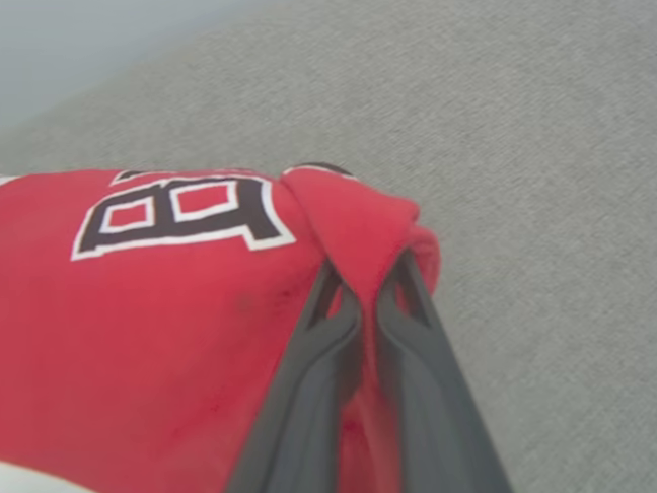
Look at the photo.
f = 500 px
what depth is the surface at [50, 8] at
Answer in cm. 41.4 centimeters.
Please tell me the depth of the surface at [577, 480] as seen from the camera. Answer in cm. 19.1 centimeters.
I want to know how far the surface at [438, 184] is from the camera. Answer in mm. 249 millimeters.
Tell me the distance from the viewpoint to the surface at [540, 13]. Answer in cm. 30.6 centimeters.
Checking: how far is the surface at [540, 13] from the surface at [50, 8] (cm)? 38.5 centimeters.
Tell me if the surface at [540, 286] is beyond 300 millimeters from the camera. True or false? False.
